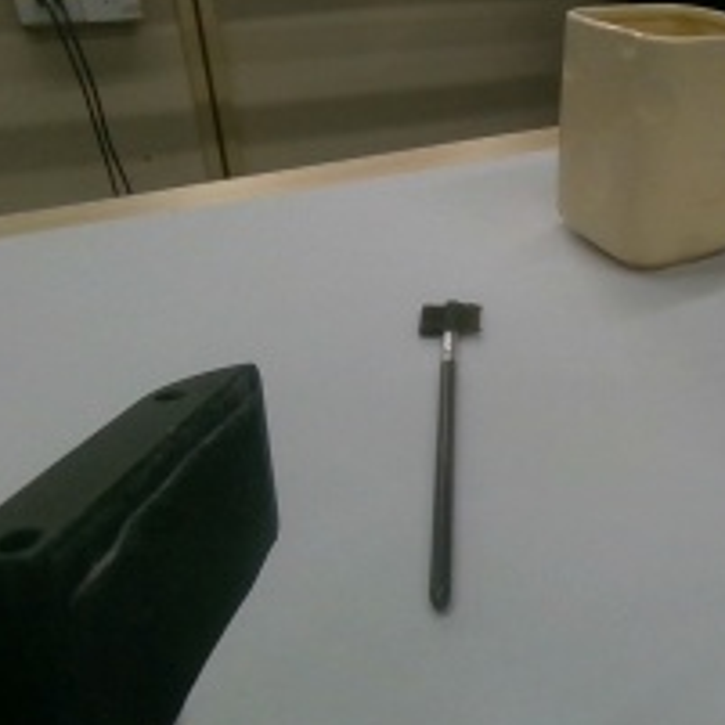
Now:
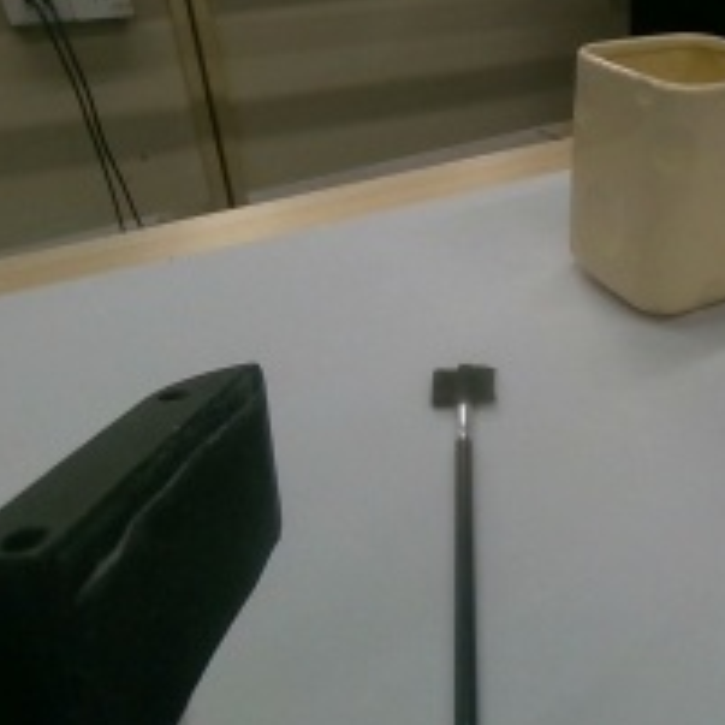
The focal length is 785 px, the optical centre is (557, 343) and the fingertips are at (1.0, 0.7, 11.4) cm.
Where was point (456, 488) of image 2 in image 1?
[440, 402]
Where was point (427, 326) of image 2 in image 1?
[416, 274]
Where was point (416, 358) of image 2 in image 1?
[405, 298]
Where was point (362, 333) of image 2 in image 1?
[353, 277]
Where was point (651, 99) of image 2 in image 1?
[634, 50]
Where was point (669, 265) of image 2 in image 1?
[650, 215]
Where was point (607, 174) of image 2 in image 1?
[592, 129]
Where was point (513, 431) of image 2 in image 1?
[498, 359]
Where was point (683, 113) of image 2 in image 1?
[665, 65]
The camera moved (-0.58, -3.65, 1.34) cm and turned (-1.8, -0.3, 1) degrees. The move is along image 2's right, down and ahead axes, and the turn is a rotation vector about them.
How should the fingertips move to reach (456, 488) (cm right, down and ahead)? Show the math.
In image 1: (440, 402)
Lens distortion: small
Corrected for the turn = (440, 402) rotated by (1.8, 0.3, -1) degrees = (445, 379)
Parallax in y = 379 - 488 = -109 px
Pixels from centre = 379 - 343 = 36 px
Depth = (focal length * move down - pixels from centre * move ahead) / parallax = (785 * (-3.65) - 36 * 1.34) / (-109) = (-2865.25 - 48.24) / (-109) = -2913.49 / (-109) = 26.7 cm
Right of the camera = (x - centre x) * depth / focal length = (456 - 557) * 26.7 / 785 = -3.4 cm
Down from the camera = (y - centre y) * depth / focal length = (488 - 343) * 26.7 / 785 = 4.9 cm
From the fingertips = (right, down, depth) - fingertips = (-3.4, 4.9, 26.7) - (1.0, 0.7, 11.4) = (-4.4, 4.2, 15.3) cm
If I closed now, would that point be between the fingertips? no
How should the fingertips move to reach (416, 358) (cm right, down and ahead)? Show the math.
In image 1: (405, 298)
Lens distortion: small
Corrected for the turn = (405, 298) rotated by (1.8, 0.3, -1) degrees = (408, 276)
Parallax in y = 276 - 358 = -82 px
Pixels from centre = 276 - 343 = -67 px
Depth = (focal length * move down - pixels from centre * move ahead) / parallax = (785 * (-3.65) - (-67) * 1.34) / (-82) = (-2865.25 - (-89.78)) / (-82) = -2775.47 / (-82) = 33.8 cm
Right of the camera = (x - centre x) * depth / focal length = (416 - 557) * 33.8 / 785 = -6.1 cm
Down from the camera = (y - centre y) * depth / focal length = (358 - 343) * 33.8 / 785 = 0.6 cm
From the fingertips = (right, down, depth) - fingertips = (-6.1, 0.6, 33.8) - (1.0, 0.7, 11.4) = (-7.1, -0.1, 22.4) cm
If I closed now, would that point be between the fingertips? no
